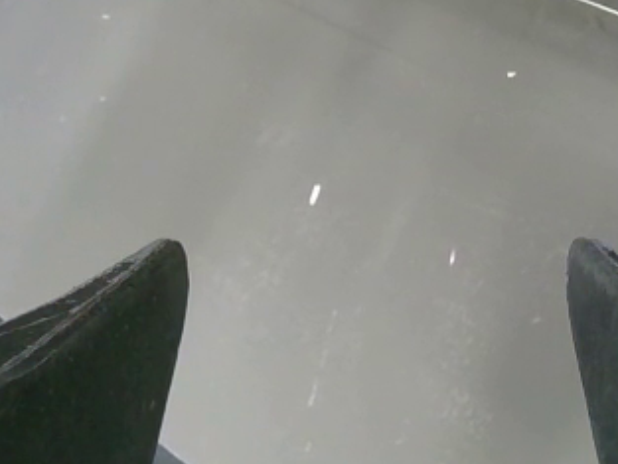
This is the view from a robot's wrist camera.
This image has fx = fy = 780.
For this image, is pixel <431, 214> less than 8 inches away from the camera? -> no
Report the point-to-point distance between pixel <277, 180> and pixel <66, 127>. -> roughly 4.5 inches
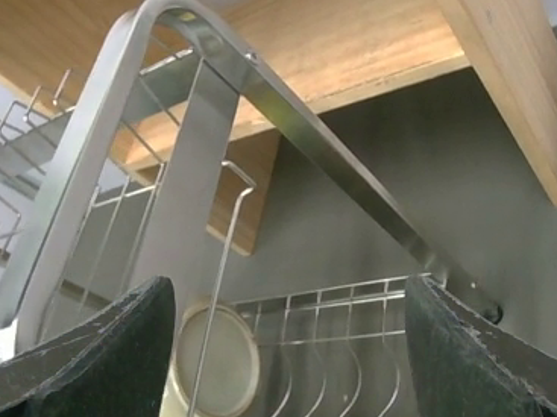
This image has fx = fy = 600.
For this image, is pixel <513, 90> less than 10 inches away from the camera? -> no
Report the point-to-point distance between pixel <513, 90> and pixel <445, 360>. -> roughly 14.7 inches
